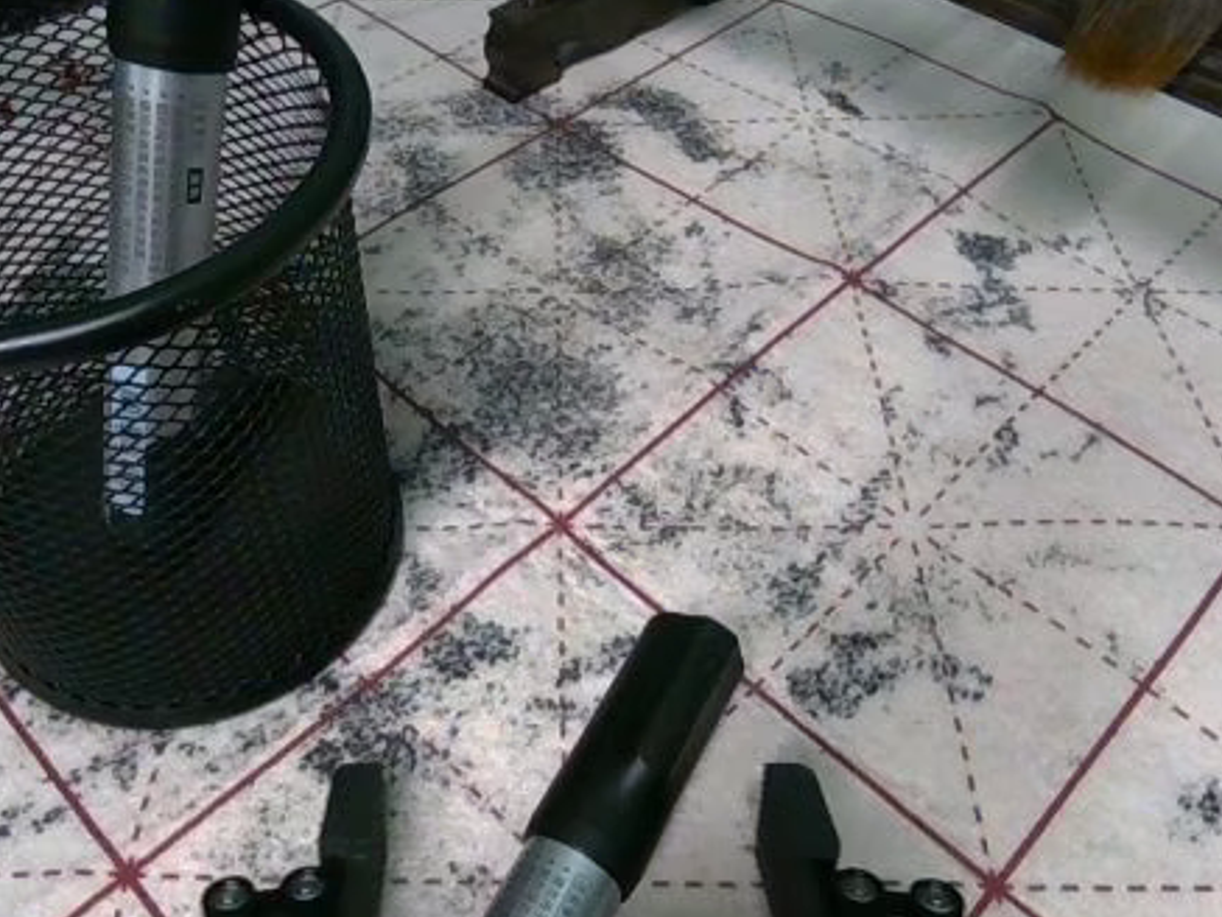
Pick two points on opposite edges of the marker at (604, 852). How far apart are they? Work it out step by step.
Physical span ≈ 1.9 cm
Edges: (536, 816), (642, 873)
Apparent span = sqrt((642 - 536)^2 + (873 - 816)^2) = 120 px
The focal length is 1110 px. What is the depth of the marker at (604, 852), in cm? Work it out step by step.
Distance from the camera = focal length * physical span / apparent span = 1110 * 1.9 / 120 = 17.6 cm
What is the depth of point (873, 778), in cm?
19.2
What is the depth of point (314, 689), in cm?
20.4
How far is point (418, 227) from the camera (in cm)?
28.9
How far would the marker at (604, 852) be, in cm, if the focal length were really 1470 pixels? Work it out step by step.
Distance from the camera = focal length * physical span / apparent span = 1470 * 1.9 / 120 = 23.3 cm
